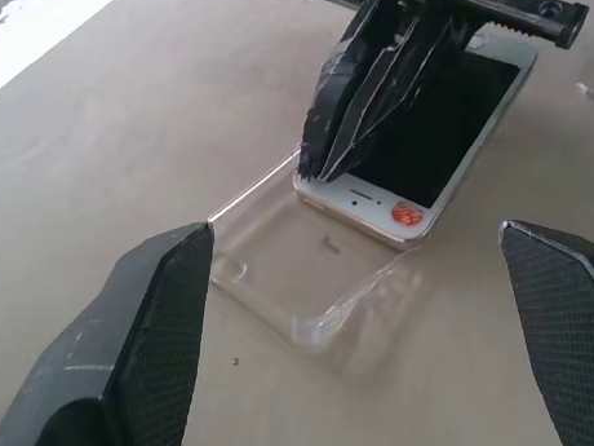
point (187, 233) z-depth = 9 cm
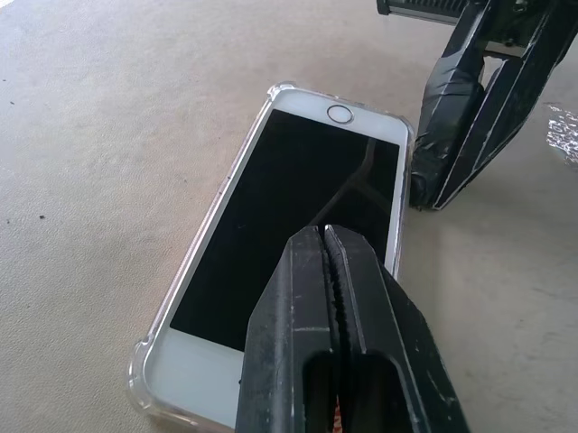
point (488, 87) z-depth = 11 cm
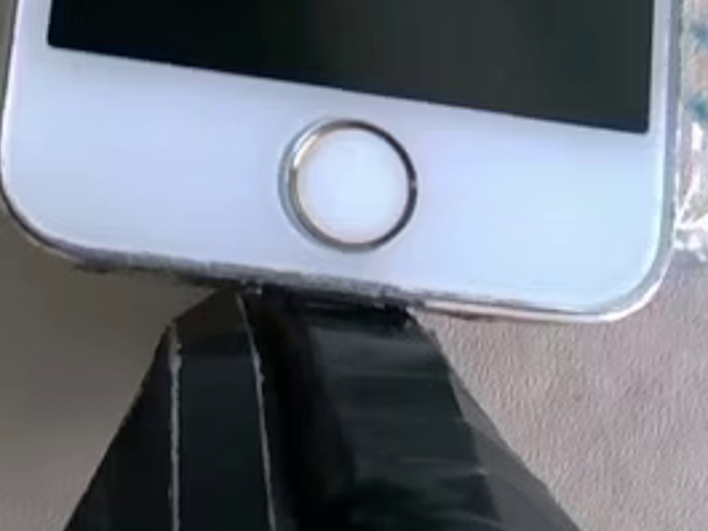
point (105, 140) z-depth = 8 cm
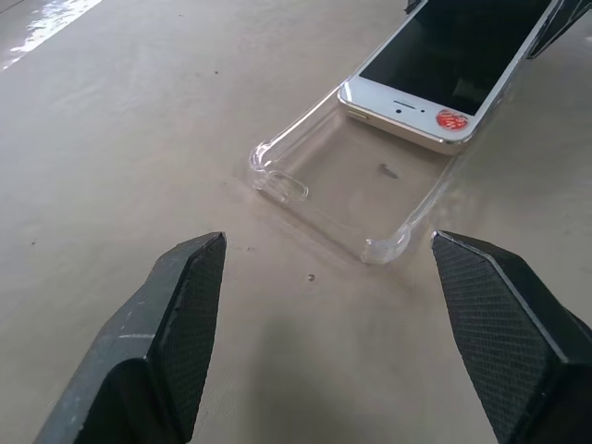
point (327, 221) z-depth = 13 cm
